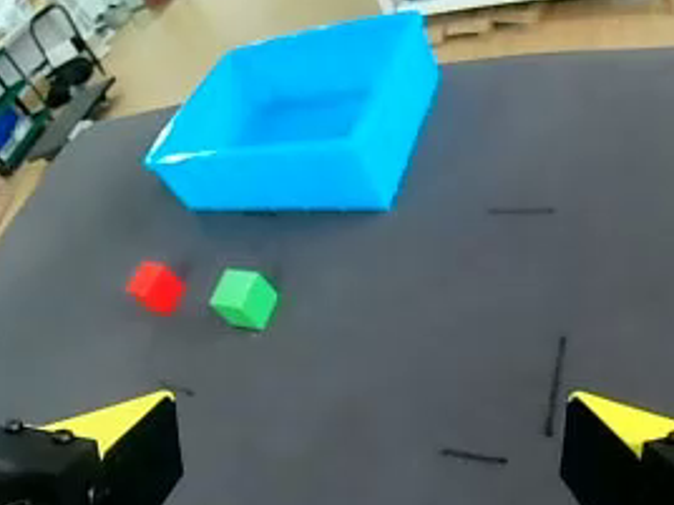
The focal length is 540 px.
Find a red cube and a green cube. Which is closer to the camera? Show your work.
Red cube: pixel (157, 287), depth ≈ 40.0 cm
Green cube: pixel (242, 297), depth ≈ 35.0 cm
Compare the depths: 35.0 < 40.0
Answer: green cube
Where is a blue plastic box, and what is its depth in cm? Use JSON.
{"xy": [303, 121], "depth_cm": 51.3}
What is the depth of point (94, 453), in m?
0.073
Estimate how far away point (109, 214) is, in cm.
55.4
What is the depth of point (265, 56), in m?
0.507
